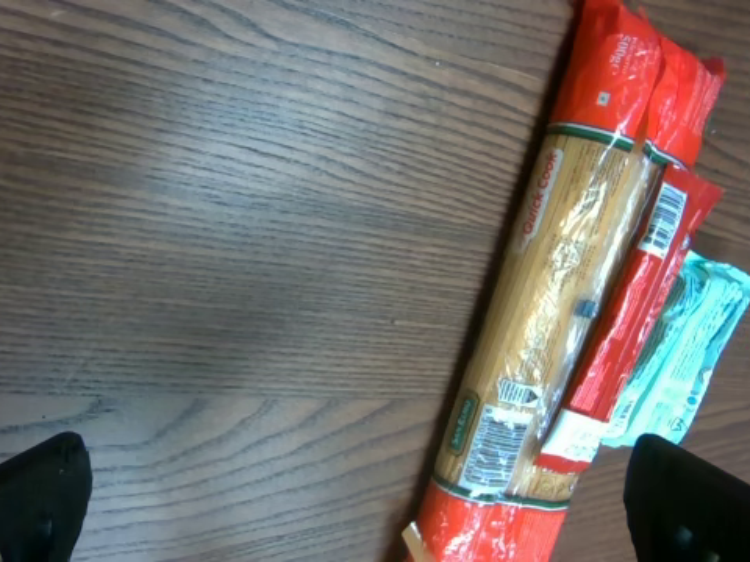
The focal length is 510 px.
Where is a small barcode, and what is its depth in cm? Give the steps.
Location: (669, 205)
Opposite edges: (652, 253), (676, 189)
Apparent size = sqrt((676 - 652)**2 + (253 - 189)**2) = 68 px
Real size ~ 3.2 cm
Distance = focal length * real size / apparent size = 510 * 3.2 / 68 = 24.0 cm
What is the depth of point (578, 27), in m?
0.238
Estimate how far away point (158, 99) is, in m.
0.185
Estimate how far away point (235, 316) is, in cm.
21.4
